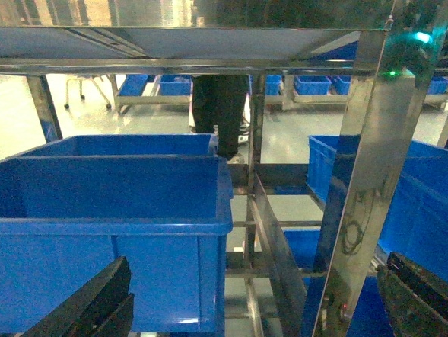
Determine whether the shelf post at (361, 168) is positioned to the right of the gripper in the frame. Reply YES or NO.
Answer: YES
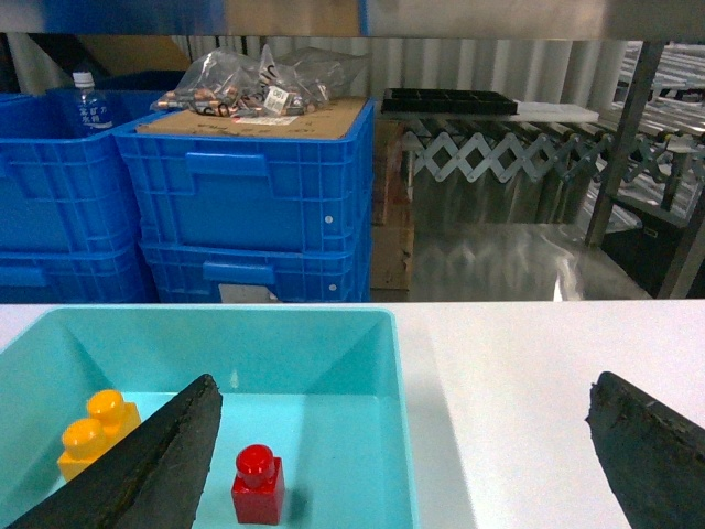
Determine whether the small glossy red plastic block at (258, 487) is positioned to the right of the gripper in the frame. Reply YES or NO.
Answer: NO
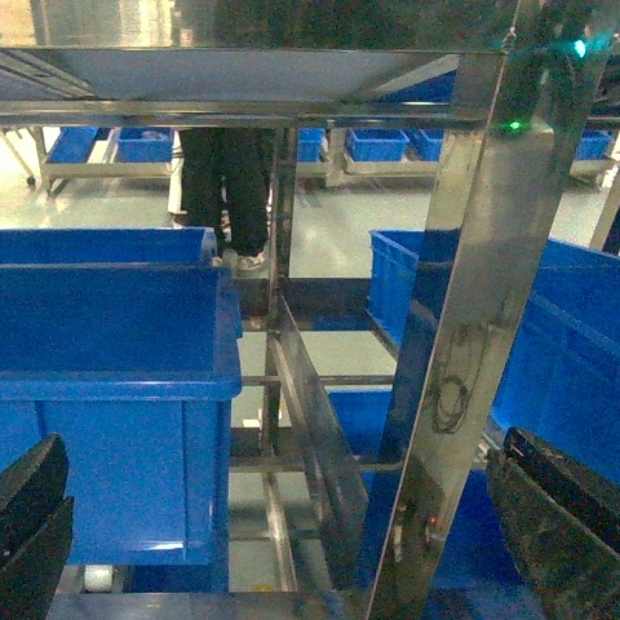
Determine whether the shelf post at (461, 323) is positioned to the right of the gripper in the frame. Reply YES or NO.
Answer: YES
